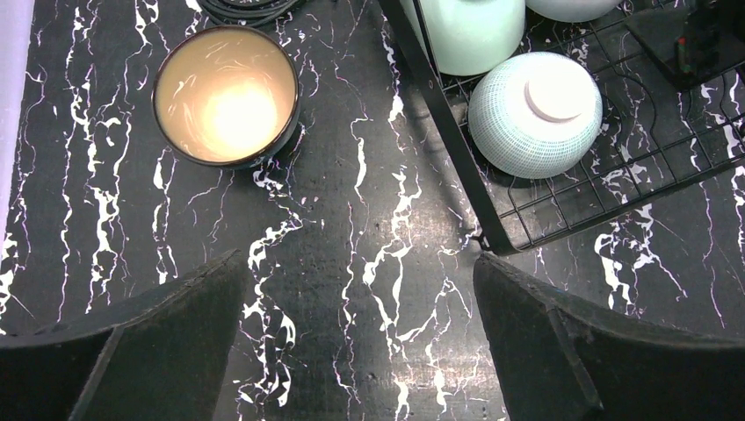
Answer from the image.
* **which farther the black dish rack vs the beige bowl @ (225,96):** black dish rack
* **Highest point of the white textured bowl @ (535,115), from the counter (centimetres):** 8
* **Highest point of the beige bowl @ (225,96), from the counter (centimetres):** 7
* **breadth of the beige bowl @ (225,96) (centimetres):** 12
